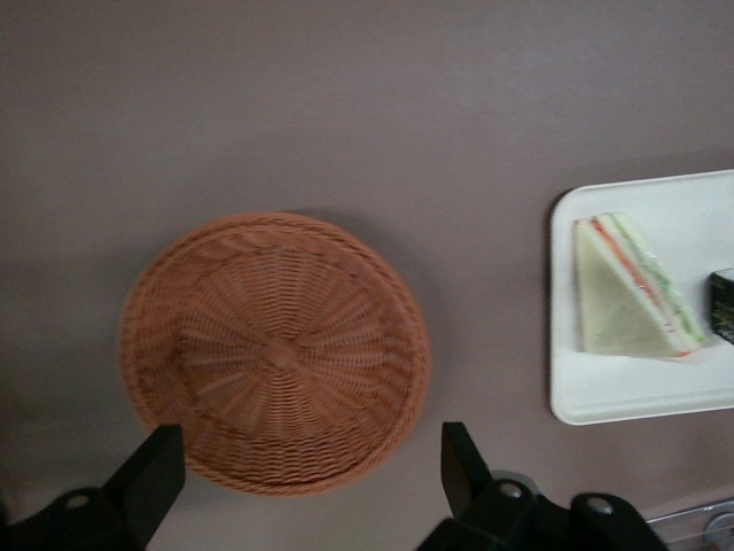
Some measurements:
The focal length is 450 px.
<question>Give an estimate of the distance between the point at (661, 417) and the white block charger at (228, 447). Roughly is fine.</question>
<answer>I can't tell, because I don't see any white block charger.</answer>
